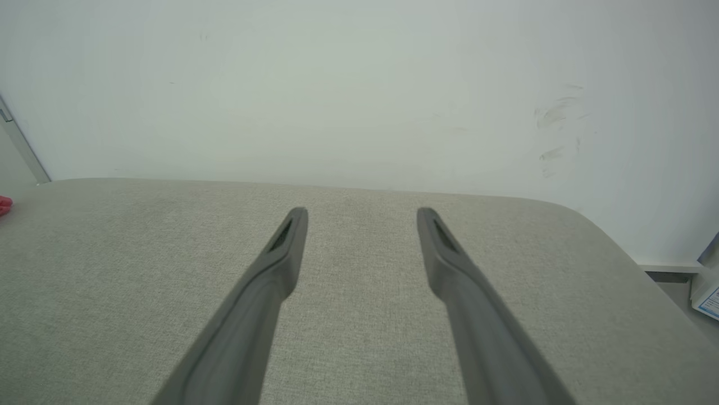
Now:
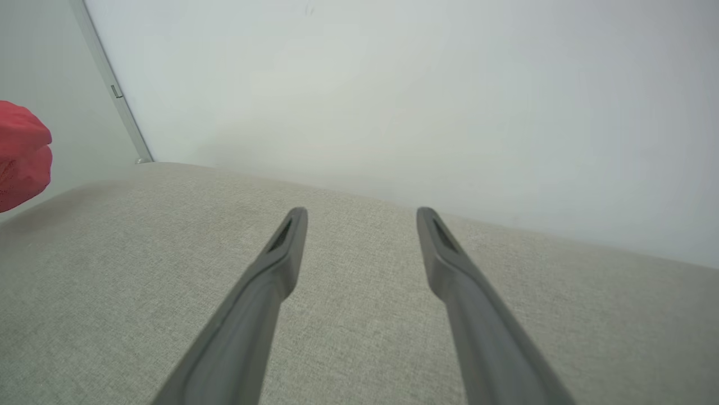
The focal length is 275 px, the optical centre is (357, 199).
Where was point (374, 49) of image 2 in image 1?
[261, 64]
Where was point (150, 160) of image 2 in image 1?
[47, 180]
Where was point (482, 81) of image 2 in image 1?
[346, 86]
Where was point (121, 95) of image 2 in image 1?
[11, 119]
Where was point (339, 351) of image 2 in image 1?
[245, 264]
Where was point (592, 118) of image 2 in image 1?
[422, 107]
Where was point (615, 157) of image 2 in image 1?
[442, 133]
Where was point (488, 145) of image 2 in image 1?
[360, 133]
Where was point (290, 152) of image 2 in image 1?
[200, 156]
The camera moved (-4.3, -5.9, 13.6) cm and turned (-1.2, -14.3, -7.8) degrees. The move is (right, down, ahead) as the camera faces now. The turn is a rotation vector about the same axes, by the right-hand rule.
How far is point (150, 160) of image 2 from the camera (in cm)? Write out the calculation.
In image 1: (47, 180)
Lens distortion: too large to triangulate
Depth ≈ 89.2 cm
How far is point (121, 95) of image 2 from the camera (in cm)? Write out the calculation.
In image 1: (11, 119)
Lens distortion: too large to triangulate
Depth ≈ 78.4 cm
